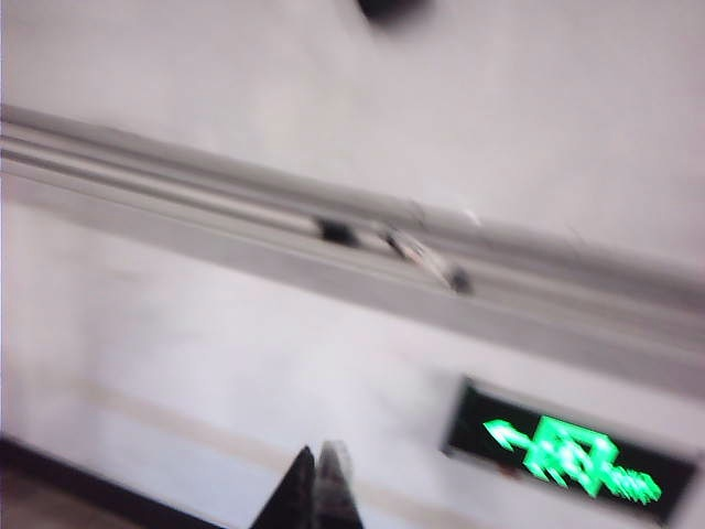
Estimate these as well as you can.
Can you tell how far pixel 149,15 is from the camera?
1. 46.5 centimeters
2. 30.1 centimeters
1
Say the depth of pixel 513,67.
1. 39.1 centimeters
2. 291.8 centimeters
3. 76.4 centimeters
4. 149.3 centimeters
1
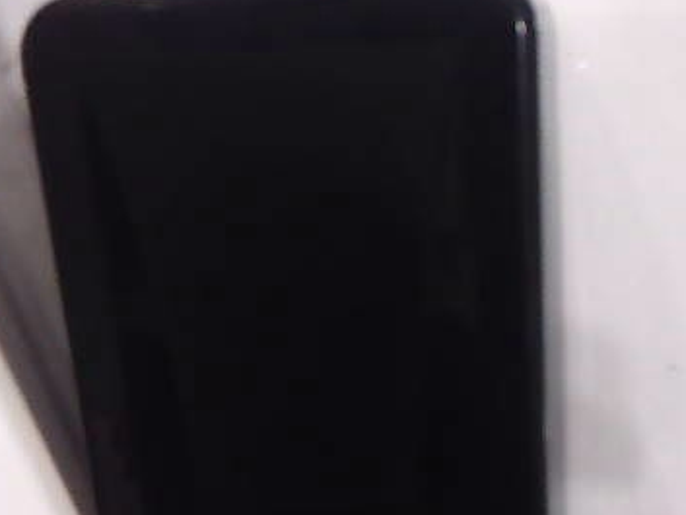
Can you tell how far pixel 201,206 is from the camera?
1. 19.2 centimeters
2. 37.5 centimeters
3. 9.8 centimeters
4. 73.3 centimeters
3
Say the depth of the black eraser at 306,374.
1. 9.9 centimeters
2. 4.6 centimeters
1
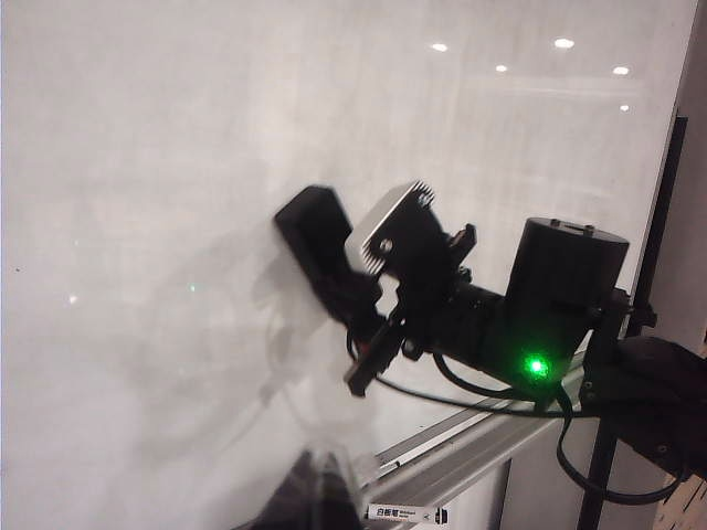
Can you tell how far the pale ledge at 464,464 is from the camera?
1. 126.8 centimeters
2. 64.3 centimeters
2
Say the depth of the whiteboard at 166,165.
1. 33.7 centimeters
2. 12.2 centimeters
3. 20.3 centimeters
1
